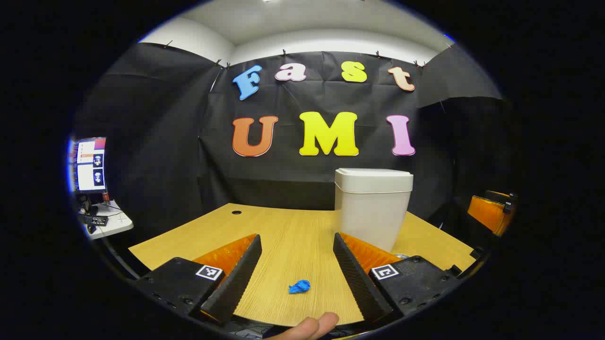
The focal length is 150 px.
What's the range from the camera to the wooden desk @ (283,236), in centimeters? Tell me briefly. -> The wooden desk @ (283,236) has a depth from the camera of 53 centimeters.
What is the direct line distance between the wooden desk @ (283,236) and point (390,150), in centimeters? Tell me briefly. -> The estimated distance from point (390,150) to the wooden desk @ (283,236) is 86 centimeters.
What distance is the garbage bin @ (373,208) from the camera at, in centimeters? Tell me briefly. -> The distance from the camera to the garbage bin @ (373,208) is 33 centimeters.
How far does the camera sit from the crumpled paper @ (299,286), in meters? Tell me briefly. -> In this image, the depth of the crumpled paper @ (299,286) is roughly 0.26 meters.
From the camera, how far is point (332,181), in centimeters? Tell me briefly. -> The range from the camera to point (332,181) is 85 centimeters.
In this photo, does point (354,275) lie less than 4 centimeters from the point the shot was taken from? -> No
